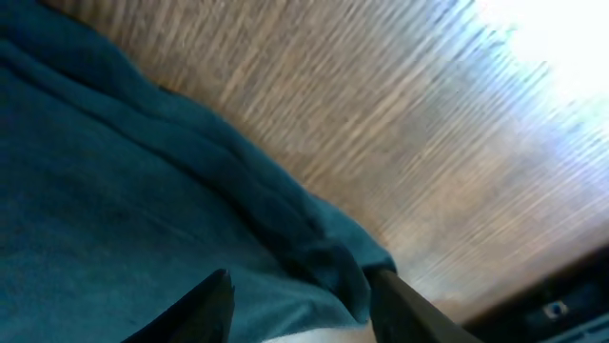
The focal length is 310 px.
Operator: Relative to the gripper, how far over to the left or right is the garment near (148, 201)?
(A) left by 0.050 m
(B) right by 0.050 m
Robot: A
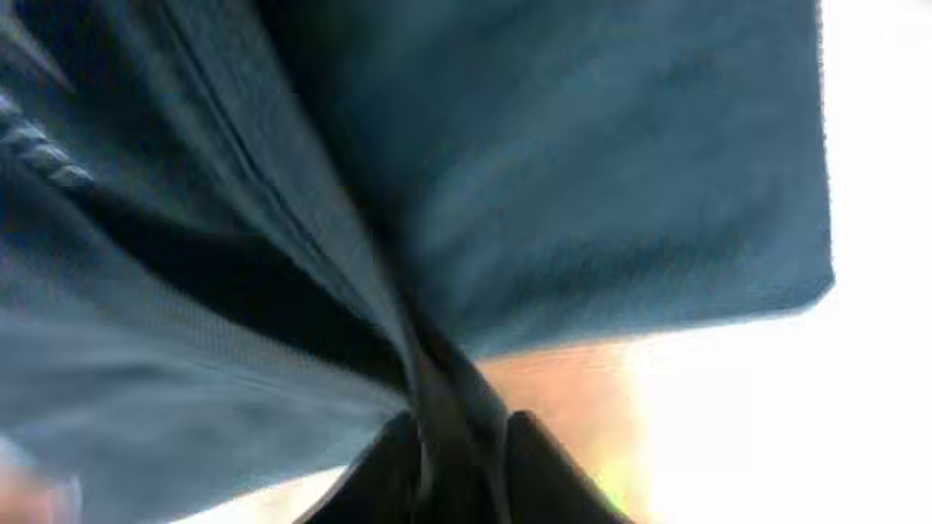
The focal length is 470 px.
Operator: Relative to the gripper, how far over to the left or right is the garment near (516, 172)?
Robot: right by 0.014 m
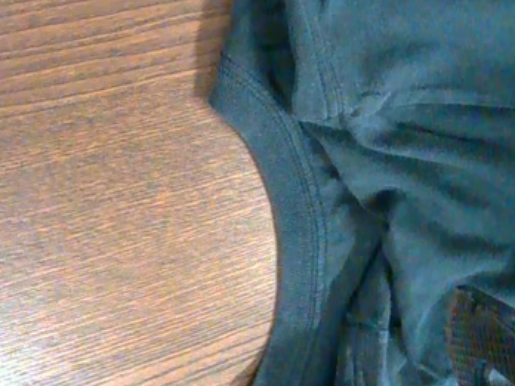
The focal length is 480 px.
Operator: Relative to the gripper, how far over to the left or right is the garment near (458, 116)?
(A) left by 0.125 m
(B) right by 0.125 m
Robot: B
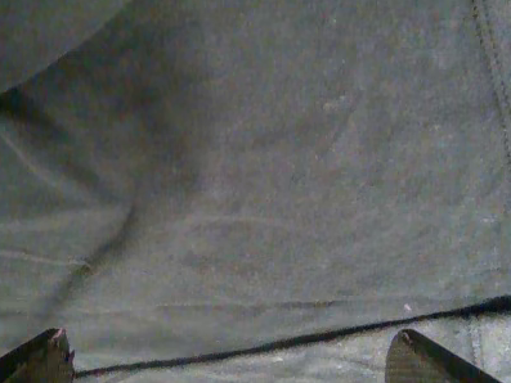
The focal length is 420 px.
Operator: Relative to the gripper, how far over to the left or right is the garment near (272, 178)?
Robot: right by 0.018 m
